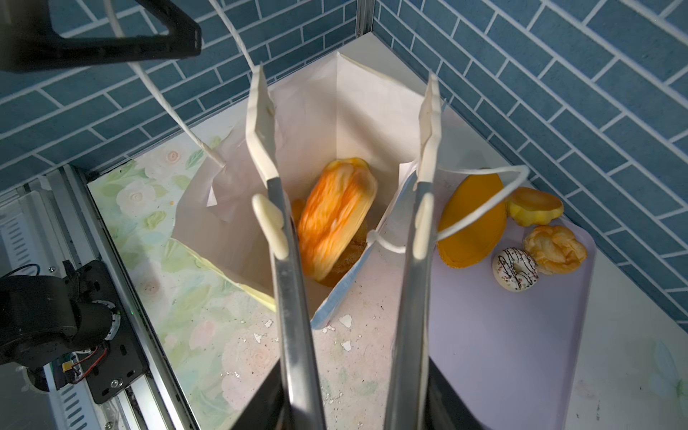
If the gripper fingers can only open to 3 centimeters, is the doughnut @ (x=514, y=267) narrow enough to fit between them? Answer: no
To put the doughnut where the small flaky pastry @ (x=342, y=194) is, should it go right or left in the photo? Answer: left
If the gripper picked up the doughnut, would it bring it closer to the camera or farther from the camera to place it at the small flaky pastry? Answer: closer
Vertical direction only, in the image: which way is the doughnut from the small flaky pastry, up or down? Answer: down
